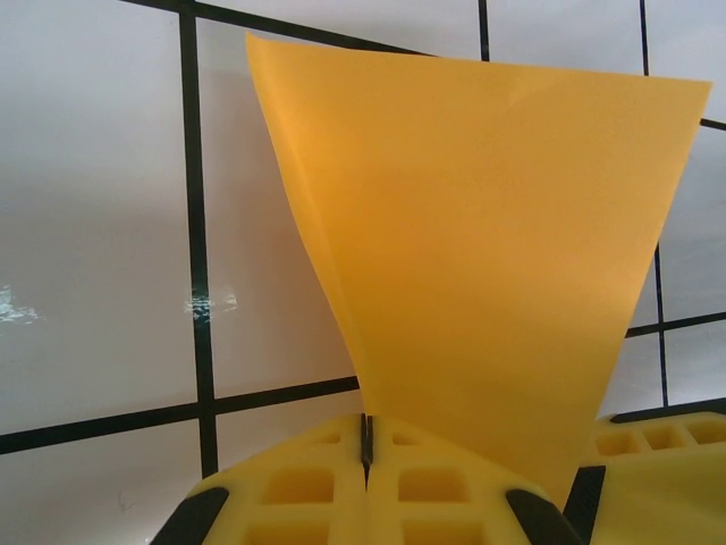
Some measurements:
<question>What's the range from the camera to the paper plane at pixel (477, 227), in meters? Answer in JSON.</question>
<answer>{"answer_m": 0.13}</answer>
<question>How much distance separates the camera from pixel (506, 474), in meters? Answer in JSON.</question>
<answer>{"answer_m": 0.07}</answer>
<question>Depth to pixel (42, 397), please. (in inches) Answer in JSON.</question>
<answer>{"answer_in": 4}</answer>
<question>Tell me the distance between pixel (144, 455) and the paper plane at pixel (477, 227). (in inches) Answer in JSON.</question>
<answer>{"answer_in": 4}</answer>
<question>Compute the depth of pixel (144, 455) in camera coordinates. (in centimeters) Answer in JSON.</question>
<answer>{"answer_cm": 10}</answer>
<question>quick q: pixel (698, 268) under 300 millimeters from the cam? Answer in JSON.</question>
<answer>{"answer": true}</answer>
